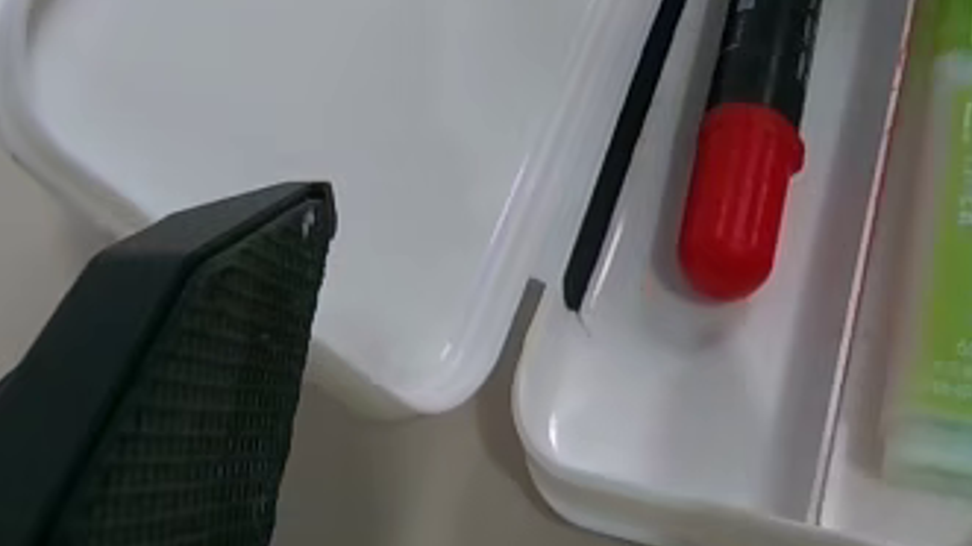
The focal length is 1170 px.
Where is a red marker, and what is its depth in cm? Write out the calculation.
Pixel: (747, 162)
Endpoints: (723, 37), (813, 54)
Size in pixels = √((813 - 723)² + (54 - 37)²) = 92 px
Physical size ≈ 1.7 cm
Depth = focal length · physical size / size in pixels = 1170 · 1.7 / 92 = 21.6 cm
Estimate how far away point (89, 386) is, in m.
0.065
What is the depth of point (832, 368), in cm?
18.8
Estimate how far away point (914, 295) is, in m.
0.191
